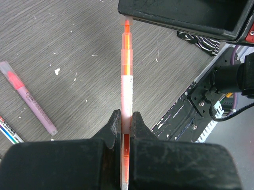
Q1. I'd like the distance from the camera to the point at (171, 23).
A1. The picture puts the point at (171, 23) at a depth of 10.3 cm.

Q2. Distance between the pink pen seen at (32, 101) and the point at (205, 35) please
A2. The direct distance between the pink pen seen at (32, 101) and the point at (205, 35) works out to 21.9 cm.

Q3. The pink pen seen at (32, 101): less than 15 cm from camera?
A3. nope

Q4. how far away is the point at (101, 74) from the camera in this shot
A4. From the viewpoint of this photo, the point at (101, 74) is 26.4 cm away.

